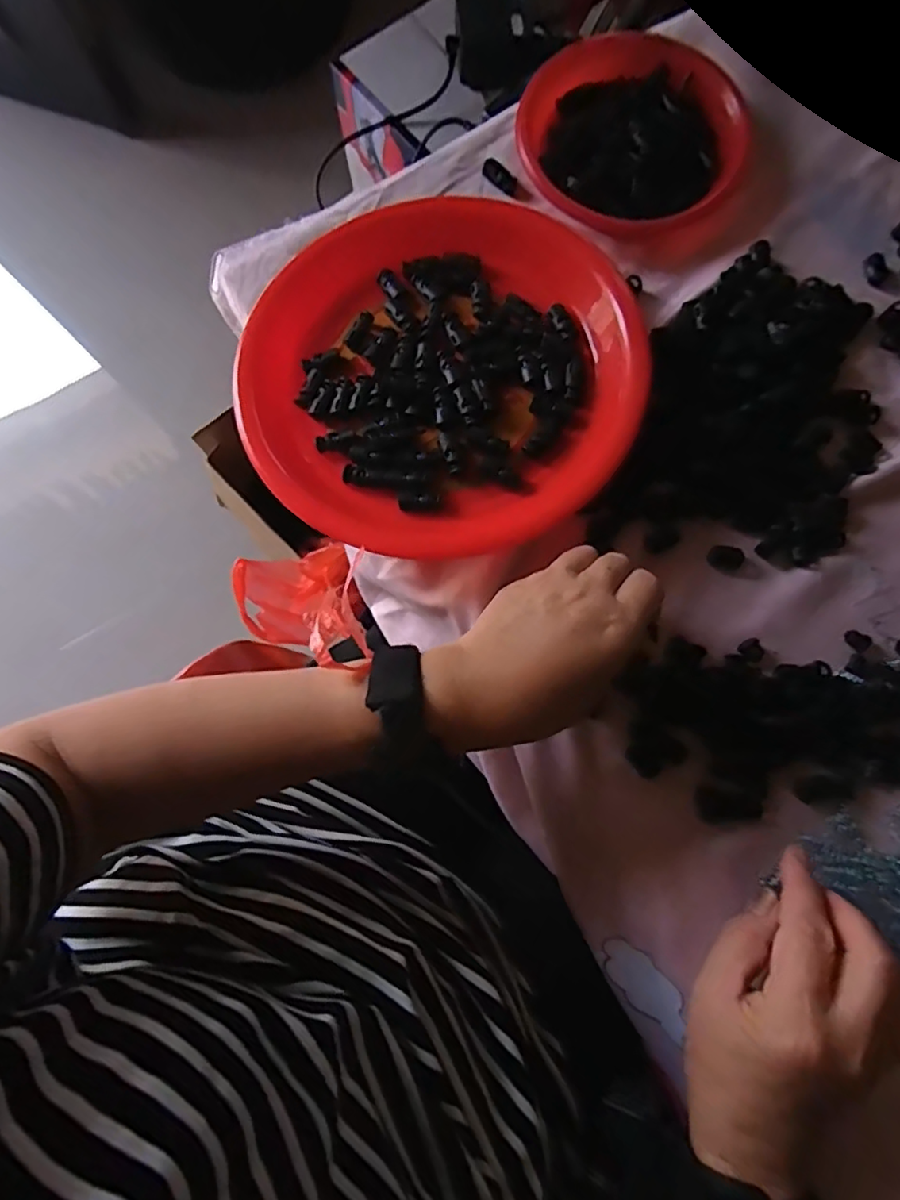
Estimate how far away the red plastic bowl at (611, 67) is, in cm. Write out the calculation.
Edges: (515, 135), (751, 135)
True size ≈ 17.0 cm
Size in the image = 751 − 515 = 236 px
Focal length ≈ 590 px
Depth = focal length × true size ÷ size in the image = 590 × 17.0 ÷ 236 = 42.5 cm
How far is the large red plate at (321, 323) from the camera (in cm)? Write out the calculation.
Edges: (232, 377), (650, 377)
True size ≈ 27.9 cm
Size in the image = 650 − 232 = 418 px
Depth = focal length × true size ÷ size in the image = 590 × 27.9 ÷ 418 = 39.4 cm
